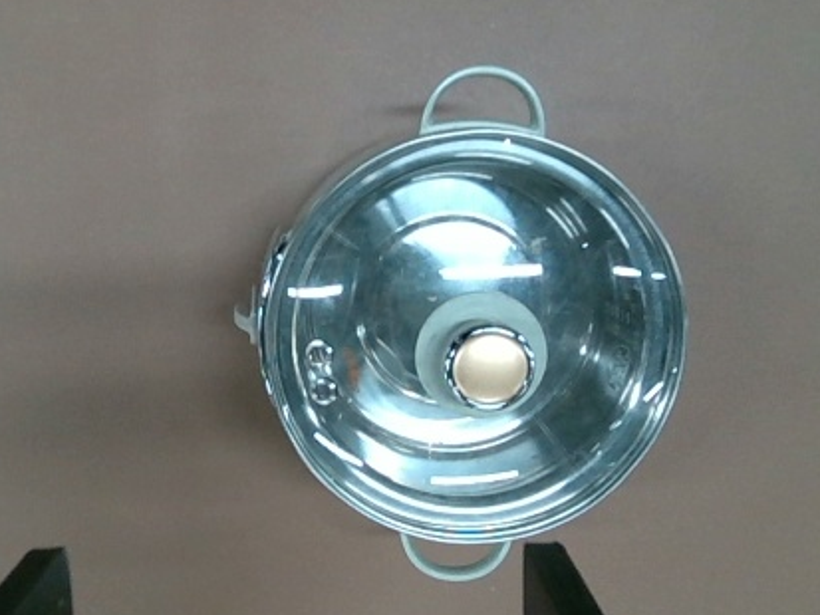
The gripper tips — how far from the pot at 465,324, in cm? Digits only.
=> 24.5
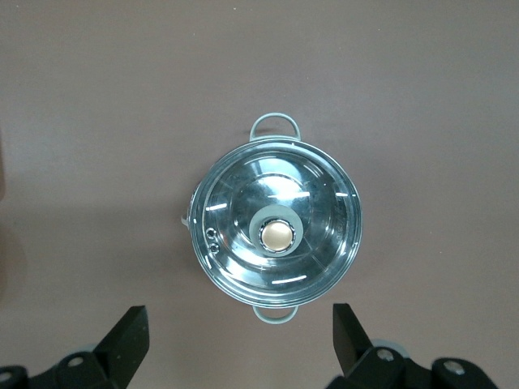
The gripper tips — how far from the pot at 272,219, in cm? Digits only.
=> 23.2
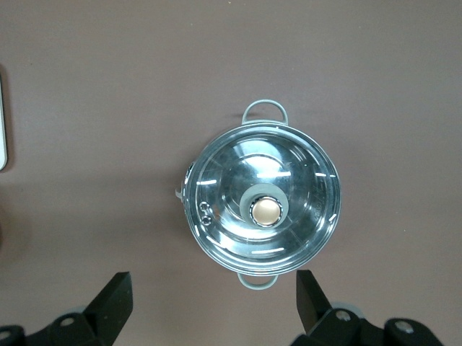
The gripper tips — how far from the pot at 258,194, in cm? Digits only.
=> 23.2
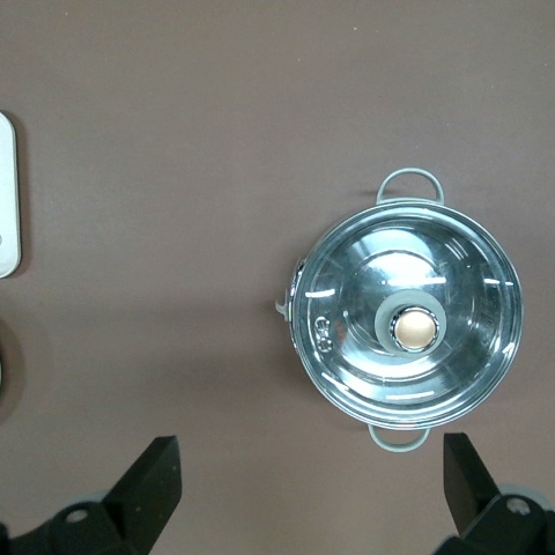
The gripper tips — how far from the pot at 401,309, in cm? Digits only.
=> 26.7
